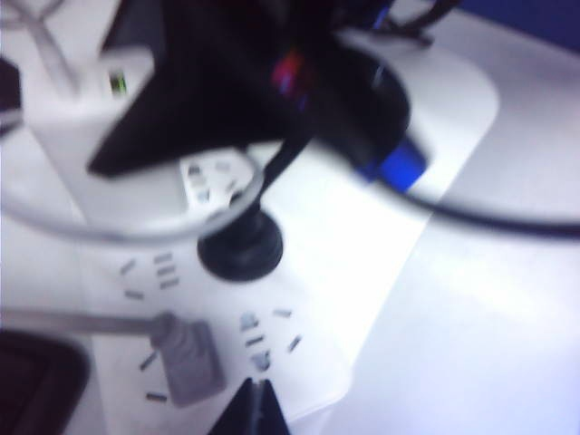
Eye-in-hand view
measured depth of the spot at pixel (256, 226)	173 mm
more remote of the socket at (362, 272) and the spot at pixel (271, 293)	the socket at (362, 272)
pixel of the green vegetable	no green vegetable in this image
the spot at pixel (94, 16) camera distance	316 mm
